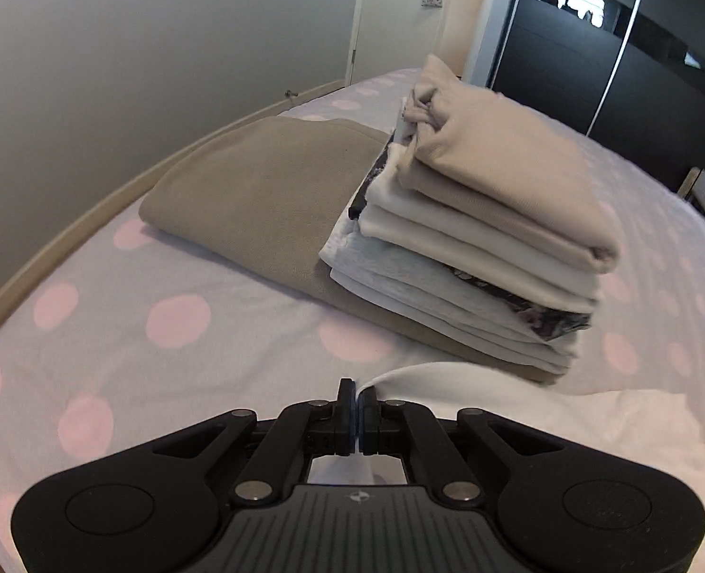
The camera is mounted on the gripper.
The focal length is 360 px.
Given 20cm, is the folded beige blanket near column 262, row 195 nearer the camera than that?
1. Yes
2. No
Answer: 2. No
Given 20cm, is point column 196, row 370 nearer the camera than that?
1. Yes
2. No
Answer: 2. No
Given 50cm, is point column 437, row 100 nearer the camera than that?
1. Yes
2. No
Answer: 1. Yes
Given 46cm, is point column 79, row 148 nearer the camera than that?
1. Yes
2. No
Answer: 2. No
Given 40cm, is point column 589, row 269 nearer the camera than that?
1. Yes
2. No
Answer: 1. Yes
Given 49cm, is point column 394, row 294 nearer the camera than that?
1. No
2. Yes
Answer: 2. Yes
